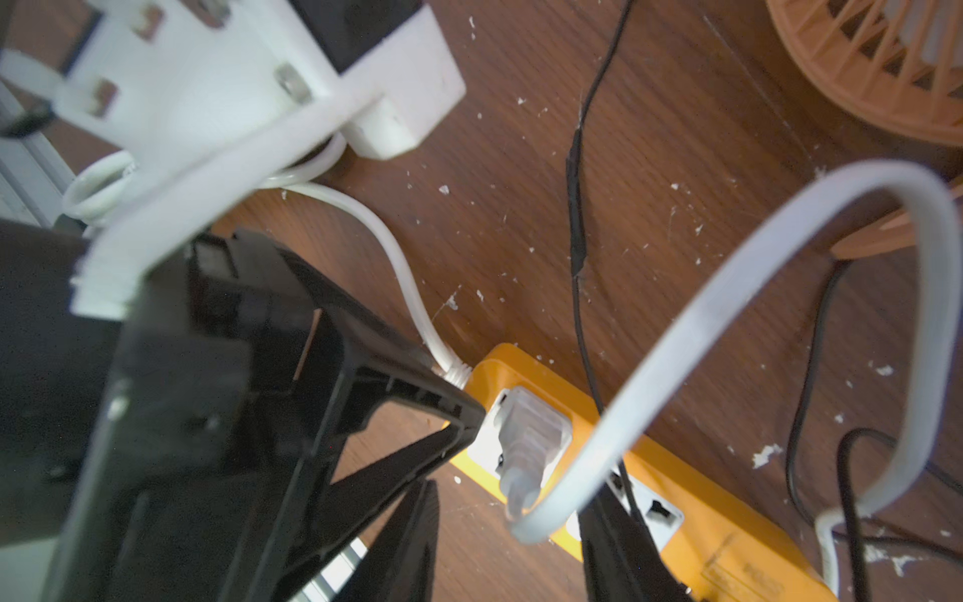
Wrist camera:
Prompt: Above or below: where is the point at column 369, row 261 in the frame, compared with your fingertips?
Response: In the frame, the point at column 369, row 261 is above the fingertips.

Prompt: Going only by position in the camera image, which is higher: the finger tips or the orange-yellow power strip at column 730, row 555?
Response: In the camera image, the finger tips appear higher than the orange-yellow power strip at column 730, row 555.

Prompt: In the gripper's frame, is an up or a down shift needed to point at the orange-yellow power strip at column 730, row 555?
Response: It's down in the gripper's frame.

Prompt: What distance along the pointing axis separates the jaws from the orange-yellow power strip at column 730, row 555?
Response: Looks like 0.4 inches.

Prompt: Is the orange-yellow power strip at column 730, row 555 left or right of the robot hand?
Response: Right, judging by the image.

